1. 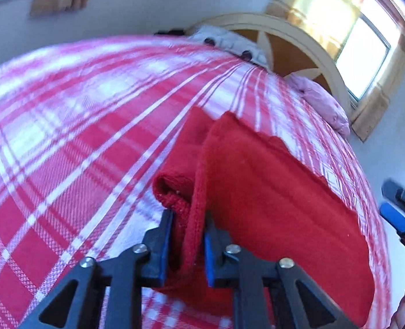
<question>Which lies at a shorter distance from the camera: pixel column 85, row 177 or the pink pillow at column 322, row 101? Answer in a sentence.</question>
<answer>Between pixel column 85, row 177 and the pink pillow at column 322, row 101, the one closer to the camera is pixel column 85, row 177.</answer>
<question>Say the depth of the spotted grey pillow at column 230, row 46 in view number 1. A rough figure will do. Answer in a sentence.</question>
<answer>The spotted grey pillow at column 230, row 46 in view number 1 sits 984 mm from the camera.</answer>
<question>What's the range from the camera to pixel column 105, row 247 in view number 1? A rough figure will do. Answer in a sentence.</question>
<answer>Pixel column 105, row 247 in view number 1 has a depth from the camera of 97 mm.</answer>
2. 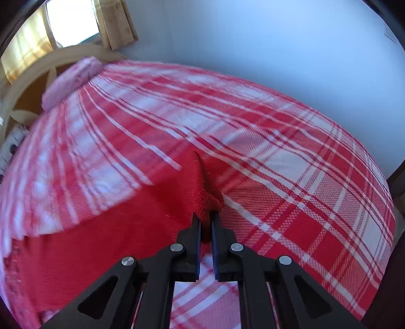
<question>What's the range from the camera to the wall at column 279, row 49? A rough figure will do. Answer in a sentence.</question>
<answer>The camera sees the wall at column 279, row 49 at a depth of 777 mm.</answer>
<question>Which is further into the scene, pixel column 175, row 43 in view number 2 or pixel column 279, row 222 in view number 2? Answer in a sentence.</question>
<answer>Between pixel column 279, row 222 in view number 2 and pixel column 175, row 43 in view number 2, the one that lies farther from the camera is pixel column 175, row 43 in view number 2.</answer>
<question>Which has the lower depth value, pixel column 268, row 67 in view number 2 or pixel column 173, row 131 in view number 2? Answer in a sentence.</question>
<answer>Out of pixel column 268, row 67 in view number 2 and pixel column 173, row 131 in view number 2, closest to the camera is pixel column 173, row 131 in view number 2.</answer>
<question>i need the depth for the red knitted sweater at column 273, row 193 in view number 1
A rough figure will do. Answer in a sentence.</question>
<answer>In camera coordinates, the red knitted sweater at column 273, row 193 in view number 1 has a depth of 182 mm.</answer>
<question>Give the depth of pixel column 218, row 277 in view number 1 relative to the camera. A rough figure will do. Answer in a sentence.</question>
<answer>From the lens, pixel column 218, row 277 in view number 1 is about 64 mm away.</answer>
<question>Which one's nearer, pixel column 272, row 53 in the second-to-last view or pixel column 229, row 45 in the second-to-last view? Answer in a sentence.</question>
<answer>Looking at pixel column 272, row 53 in the second-to-last view and pixel column 229, row 45 in the second-to-last view, the camera sits closer to pixel column 229, row 45 in the second-to-last view.</answer>
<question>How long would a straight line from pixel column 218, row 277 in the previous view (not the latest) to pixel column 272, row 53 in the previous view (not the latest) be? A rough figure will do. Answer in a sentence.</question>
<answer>The 3D distance between pixel column 218, row 277 in the previous view (not the latest) and pixel column 272, row 53 in the previous view (not the latest) comes to 1708 mm.</answer>
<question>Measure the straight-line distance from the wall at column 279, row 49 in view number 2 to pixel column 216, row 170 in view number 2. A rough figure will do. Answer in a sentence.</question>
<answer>The distance from the wall at column 279, row 49 in view number 2 to pixel column 216, row 170 in view number 2 is 1121 mm.</answer>
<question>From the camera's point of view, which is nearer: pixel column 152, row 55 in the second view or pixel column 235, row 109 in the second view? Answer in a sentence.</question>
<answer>Looking at pixel column 152, row 55 in the second view and pixel column 235, row 109 in the second view, the camera sits closer to pixel column 235, row 109 in the second view.</answer>
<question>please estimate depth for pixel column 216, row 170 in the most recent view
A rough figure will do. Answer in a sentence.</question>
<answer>From the lens, pixel column 216, row 170 in the most recent view is about 187 mm away.</answer>
